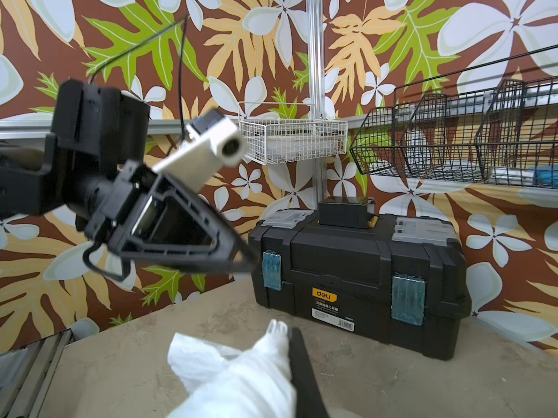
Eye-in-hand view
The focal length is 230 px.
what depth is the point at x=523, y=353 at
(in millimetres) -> around 379 millimetres
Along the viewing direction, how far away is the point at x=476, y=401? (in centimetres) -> around 32.0 centimetres
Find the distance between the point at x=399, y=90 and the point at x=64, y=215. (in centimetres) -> around 77.8 centimetres
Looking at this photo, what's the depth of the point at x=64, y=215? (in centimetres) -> around 50.3 centimetres
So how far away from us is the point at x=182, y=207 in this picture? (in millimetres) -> around 190 millimetres
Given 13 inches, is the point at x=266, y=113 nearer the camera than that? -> no
